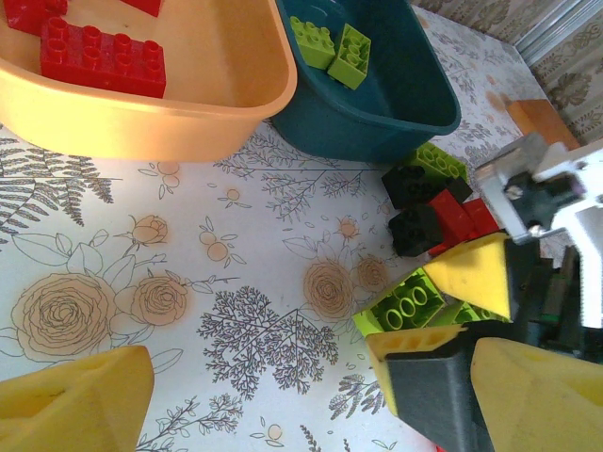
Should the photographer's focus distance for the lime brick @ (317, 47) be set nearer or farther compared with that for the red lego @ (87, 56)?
farther
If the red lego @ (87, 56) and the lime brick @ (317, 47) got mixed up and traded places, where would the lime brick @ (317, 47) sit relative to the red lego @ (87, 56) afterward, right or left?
left
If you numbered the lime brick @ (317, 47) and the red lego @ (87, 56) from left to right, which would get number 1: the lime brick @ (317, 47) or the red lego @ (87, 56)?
the red lego
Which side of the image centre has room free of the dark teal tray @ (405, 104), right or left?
left
